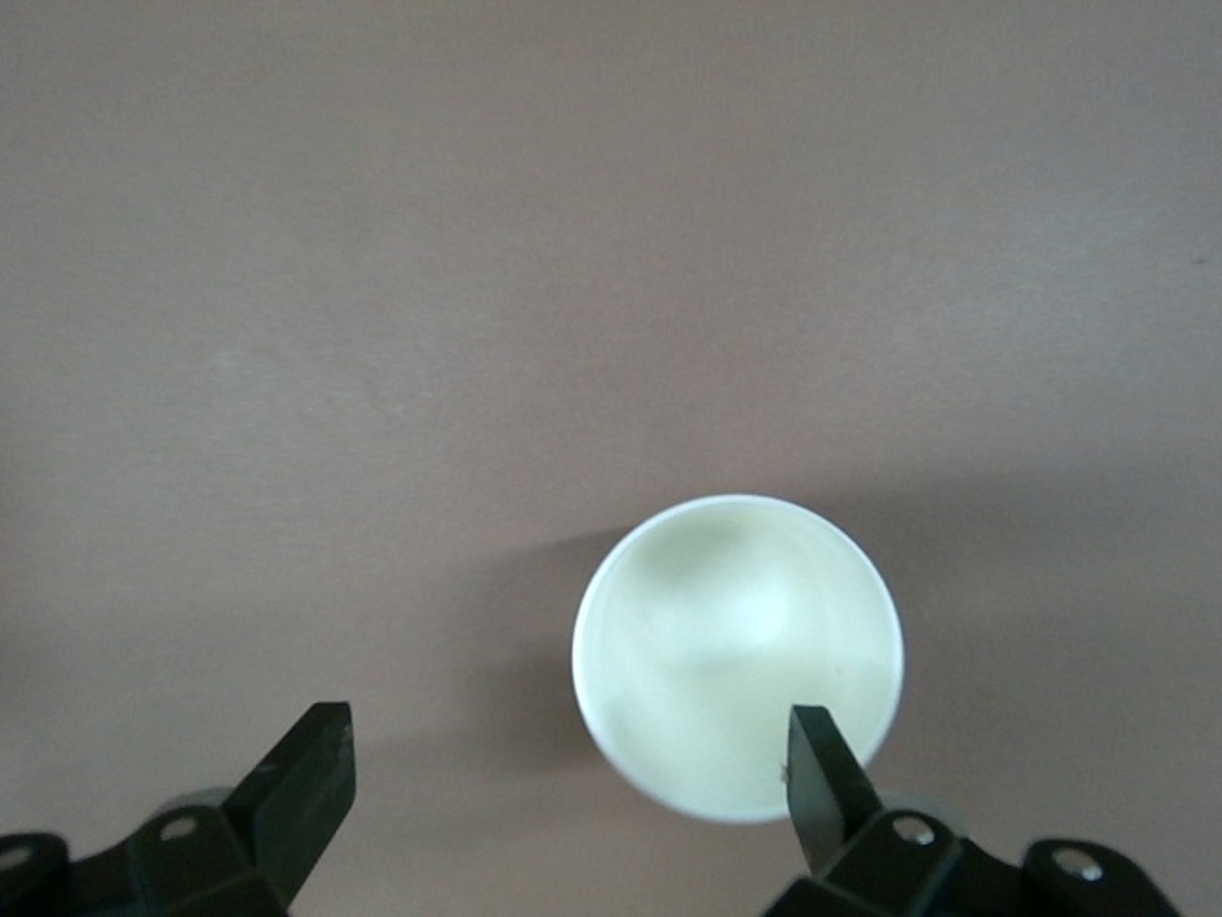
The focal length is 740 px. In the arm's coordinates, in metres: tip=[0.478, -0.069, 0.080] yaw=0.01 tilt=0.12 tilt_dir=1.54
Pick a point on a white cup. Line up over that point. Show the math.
White cup: pixel (736, 610)
Going straight down, the gripper lands at: (586, 655)
Error right in the picture ≈ 0.052 m
Error up in the picture ≈ 0.014 m
Picture right, in the arm's axes = (cos(yaw), sin(yaw)) = (cos(0.01), sin(0.01)) = (1.000, 0.010)
Picture up, in the arm's axes = (-sin(yaw), cos(yaw)) = (-0.010, 1.000)
Move = error right × picture right + error up × picture up = 0.052 × (1.000, 0.010) + 0.014 × (-0.010, 1.000) = (0.052, 0.015) m
New position = tip + move = (0.478, -0.069) + (0.052, 0.015) = (0.530, -0.054) m
Distance to move = √(0.052² + 0.015²) = 0.054 m
Lined up to begin with (within 0.02 m)? 0.054 ≥ 0.02, so no
